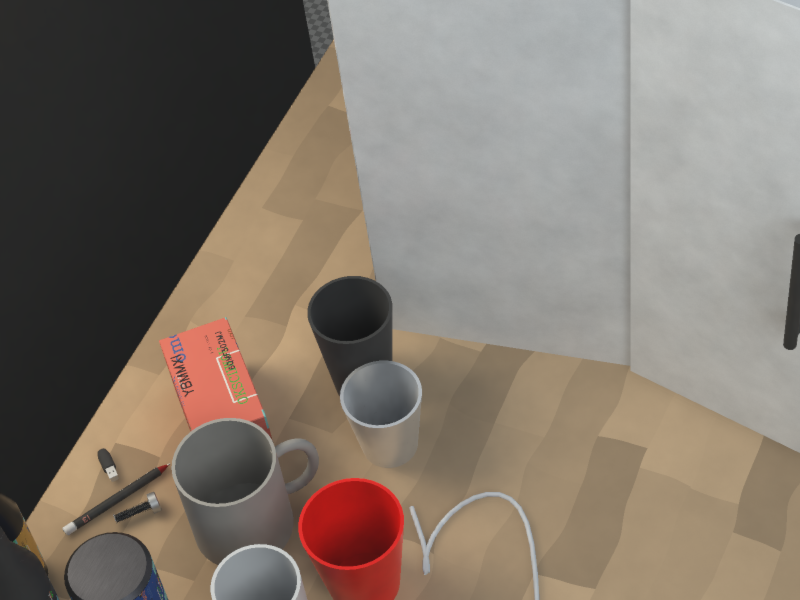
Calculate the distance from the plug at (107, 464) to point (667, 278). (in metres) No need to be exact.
0.5 m.
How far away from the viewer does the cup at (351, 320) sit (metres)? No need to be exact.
1.7 m.
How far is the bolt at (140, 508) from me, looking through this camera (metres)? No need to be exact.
1.7 m.
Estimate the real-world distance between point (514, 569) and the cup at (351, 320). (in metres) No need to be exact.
0.3 m.
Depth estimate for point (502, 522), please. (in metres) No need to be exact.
1.7 m.
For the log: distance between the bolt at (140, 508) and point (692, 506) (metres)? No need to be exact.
0.5 m.
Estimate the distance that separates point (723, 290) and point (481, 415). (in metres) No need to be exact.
0.3 m.
